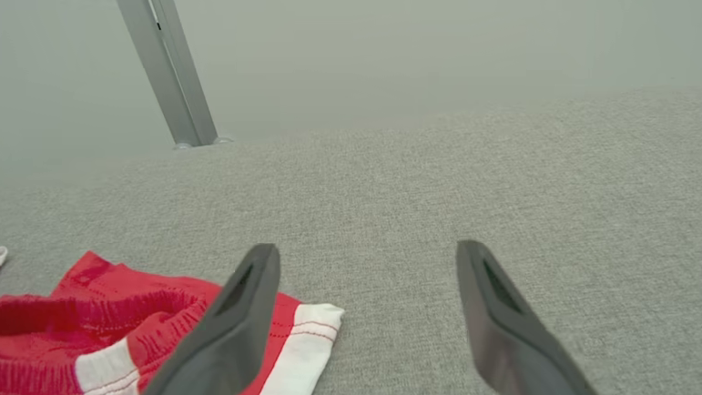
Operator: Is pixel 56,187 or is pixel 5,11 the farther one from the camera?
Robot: pixel 5,11
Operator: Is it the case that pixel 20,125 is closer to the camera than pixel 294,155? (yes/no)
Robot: no
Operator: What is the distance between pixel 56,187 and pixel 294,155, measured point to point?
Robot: 0.201m
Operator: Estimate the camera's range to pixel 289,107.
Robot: 0.712m
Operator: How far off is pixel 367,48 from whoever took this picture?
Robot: 0.666m
